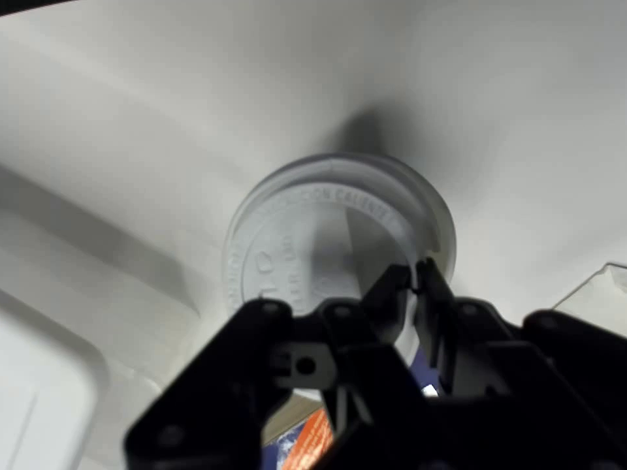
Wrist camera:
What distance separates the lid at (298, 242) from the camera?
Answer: 0.186 m.
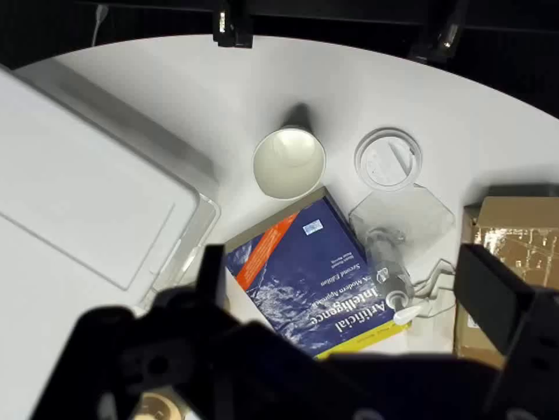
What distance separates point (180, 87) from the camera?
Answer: 0.585 m.
